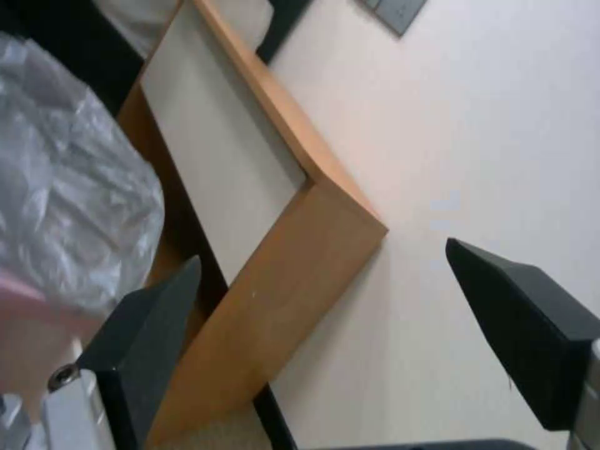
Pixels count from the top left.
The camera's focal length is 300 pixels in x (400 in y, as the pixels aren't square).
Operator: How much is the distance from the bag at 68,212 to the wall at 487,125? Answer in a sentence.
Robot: The bag at 68,212 and the wall at 487,125 sit about 25.4 in from each other.
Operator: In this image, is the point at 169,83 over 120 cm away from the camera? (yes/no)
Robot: no
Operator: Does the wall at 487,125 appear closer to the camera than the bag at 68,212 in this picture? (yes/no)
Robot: no
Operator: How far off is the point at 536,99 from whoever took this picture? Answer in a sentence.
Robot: The camera is separated from the point at 536,99 by 21.0 in.
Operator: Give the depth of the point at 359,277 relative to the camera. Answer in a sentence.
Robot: In camera coordinates, the point at 359,277 has a depth of 25.8 in.
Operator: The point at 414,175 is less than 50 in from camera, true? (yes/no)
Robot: yes
